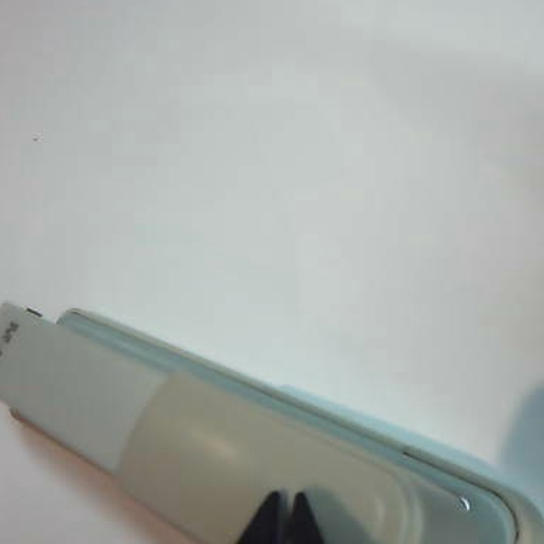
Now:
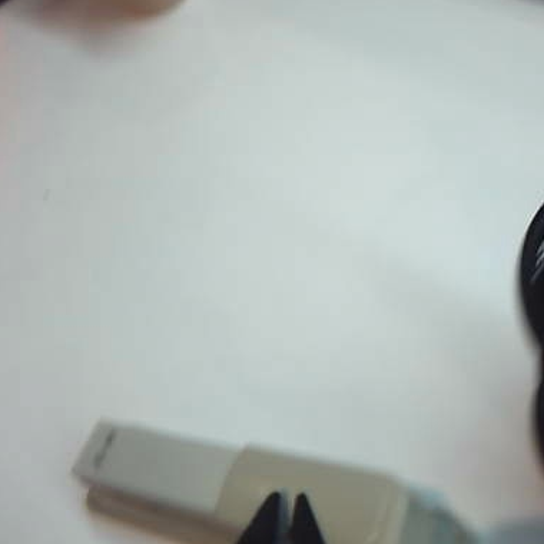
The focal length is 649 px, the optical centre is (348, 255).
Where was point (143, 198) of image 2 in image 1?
[88, 34]
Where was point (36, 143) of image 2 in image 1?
out of view
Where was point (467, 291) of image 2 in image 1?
[522, 59]
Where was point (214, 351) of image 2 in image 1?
[171, 206]
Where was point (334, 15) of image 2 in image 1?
out of view
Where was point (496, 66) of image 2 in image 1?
out of view
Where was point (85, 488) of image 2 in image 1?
[20, 401]
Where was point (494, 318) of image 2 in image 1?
out of view
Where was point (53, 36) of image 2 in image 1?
out of view
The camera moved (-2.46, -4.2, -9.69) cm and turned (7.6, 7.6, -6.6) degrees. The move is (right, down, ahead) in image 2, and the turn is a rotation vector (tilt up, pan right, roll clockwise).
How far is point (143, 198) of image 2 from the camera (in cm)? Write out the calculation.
Same point in image 1: (88, 34)
Lens distortion: small
Without the rotation = (88, 34) rotated by (-7.6, -7.6, 6.6) degrees = (18, 82)
Disparity in x = 18 − 143 = -125 px
Pixels from centre = 18 − 348 = -330 px
Depth = (focal length × move right − pixels from centre × move ahead) / disparity = (649 × (-2.46) − (-330) × (-9.69)) / (-125) = (-1596.54 − 3197.7) / (-125) = -4794.24 / (-125) = 38.4 cm
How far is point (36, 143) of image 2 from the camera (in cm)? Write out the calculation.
Same point in image 1: out of view, so can't triangulate
Estimated depth ≈ 45.0 cm
